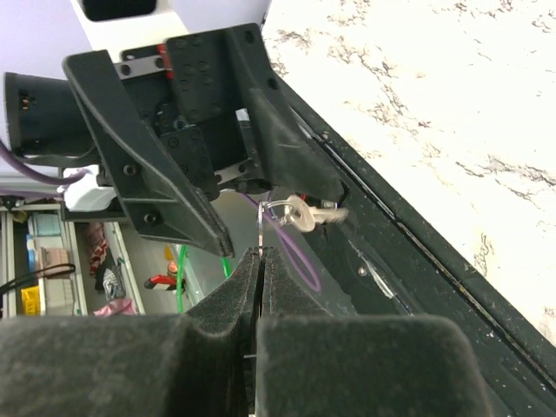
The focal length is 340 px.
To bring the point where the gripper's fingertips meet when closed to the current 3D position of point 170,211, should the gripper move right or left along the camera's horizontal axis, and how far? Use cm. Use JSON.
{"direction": "left", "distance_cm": 5.4}

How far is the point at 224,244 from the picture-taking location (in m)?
0.151

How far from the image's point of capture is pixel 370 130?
0.419 metres

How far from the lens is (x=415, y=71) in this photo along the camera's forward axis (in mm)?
367

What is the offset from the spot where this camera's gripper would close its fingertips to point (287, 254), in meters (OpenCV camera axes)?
(0.016, 0.052, 0.405)

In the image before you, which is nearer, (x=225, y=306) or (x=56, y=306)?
(x=225, y=306)

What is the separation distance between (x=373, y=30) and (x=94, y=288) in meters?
2.611

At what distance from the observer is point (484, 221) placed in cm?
32.0

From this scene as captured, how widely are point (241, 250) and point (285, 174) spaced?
483mm

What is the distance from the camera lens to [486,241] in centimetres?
31.9

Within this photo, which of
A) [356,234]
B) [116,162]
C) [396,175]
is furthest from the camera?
[356,234]

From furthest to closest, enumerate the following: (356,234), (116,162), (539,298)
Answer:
(356,234)
(539,298)
(116,162)

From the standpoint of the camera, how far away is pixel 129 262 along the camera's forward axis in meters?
2.318

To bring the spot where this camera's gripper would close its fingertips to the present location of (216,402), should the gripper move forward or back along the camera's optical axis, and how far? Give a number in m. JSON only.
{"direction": "back", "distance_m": 0.094}

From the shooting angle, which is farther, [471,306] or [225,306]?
[471,306]

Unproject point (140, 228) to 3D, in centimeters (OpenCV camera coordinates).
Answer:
(-8.1, 1.0, 19.6)

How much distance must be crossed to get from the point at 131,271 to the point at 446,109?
2.329m

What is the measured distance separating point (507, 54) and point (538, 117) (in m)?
0.064

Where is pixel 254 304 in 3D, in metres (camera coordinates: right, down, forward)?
(-0.006, 0.024, 0.086)

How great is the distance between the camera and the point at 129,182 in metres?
0.190

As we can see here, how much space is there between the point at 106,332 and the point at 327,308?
0.484 m

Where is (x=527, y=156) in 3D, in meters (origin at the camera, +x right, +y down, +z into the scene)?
(0.213, -0.047, 0.289)

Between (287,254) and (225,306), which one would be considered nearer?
(225,306)

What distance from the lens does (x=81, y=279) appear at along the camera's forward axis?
209.5 cm

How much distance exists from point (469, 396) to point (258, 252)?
0.112m

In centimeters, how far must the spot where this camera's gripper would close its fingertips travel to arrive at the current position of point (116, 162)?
10.1

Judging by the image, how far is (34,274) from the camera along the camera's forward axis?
6.529 feet
